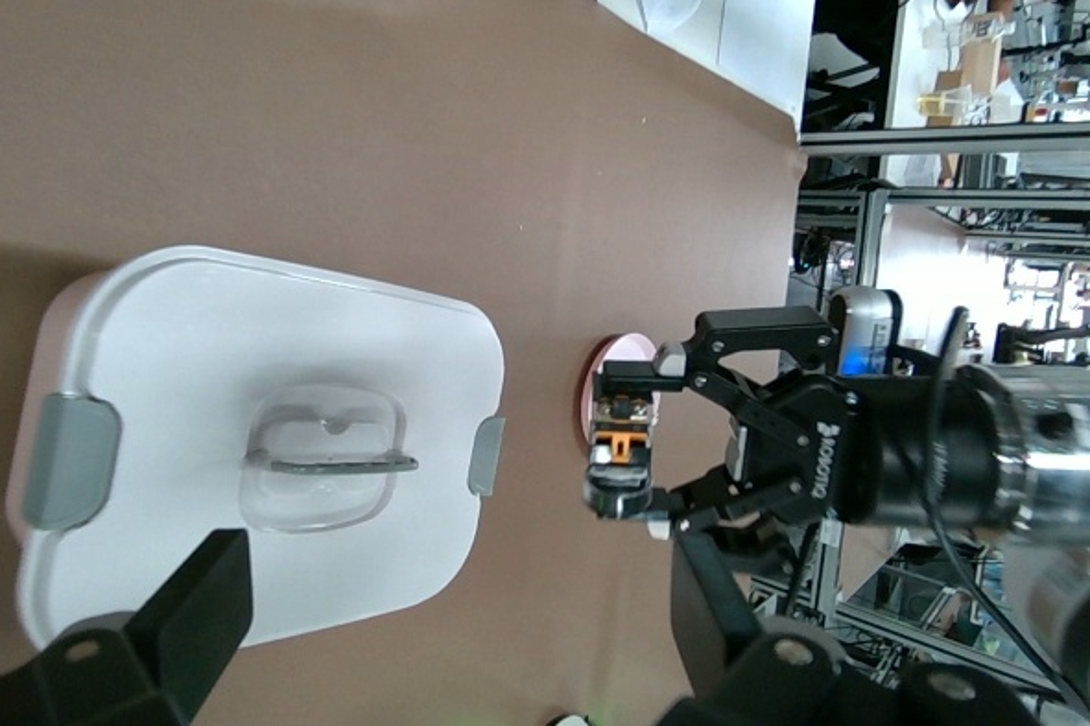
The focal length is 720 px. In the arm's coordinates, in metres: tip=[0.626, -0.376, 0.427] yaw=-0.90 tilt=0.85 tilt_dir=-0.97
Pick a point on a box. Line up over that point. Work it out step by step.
Box: pixel (279, 314)
Where the gripper would land: (56, 381)
Gap right in the image ≈ 0.120 m
Gap up in the image ≈ 0.019 m
Image right, in the arm's axes = (cos(yaw), sin(yaw)) = (cos(-0.90), sin(-0.90)) = (0.622, -0.783)
Image up, in the arm's axes = (-sin(yaw), cos(yaw)) = (0.783, 0.622)
Move = gap right * image right + gap up * image up = 0.120 * (0.622, -0.783) + 0.019 * (0.783, 0.622) = (0.090, -0.082) m
Goal = tip + move = (0.626, -0.376) + (0.090, -0.082) = (0.716, -0.458) m
Length of the move = sqrt(0.090^2 + (-0.082)^2) = 0.122 m
Lined up before moving (within 0.02 m)? 0.122 >= 0.02, so no
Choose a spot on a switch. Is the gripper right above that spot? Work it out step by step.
Switch: pixel (620, 446)
Where the gripper would land: (56, 381)
Gap right in the image ≈ 0.181 m
Gap up in the image ≈ -0.037 m
Image right, in the arm's axes = (cos(yaw), sin(yaw)) = (cos(-0.90), sin(-0.90)) = (0.622, -0.783)
Image up, in the arm's axes = (-sin(yaw), cos(yaw)) = (0.783, 0.622)
Move = gap right * image right + gap up * image up = 0.181 * (0.622, -0.783) + (-0.037) * (0.783, 0.622) = (0.084, -0.165) m
Goal = tip + move = (0.626, -0.376) + (0.084, -0.165) = (0.710, -0.541) m
Length of the move = sqrt(0.084^2 + (-0.165)^2) = 0.185 m
Lined up (within 0.02 m)? 0.185 >= 0.02, so no
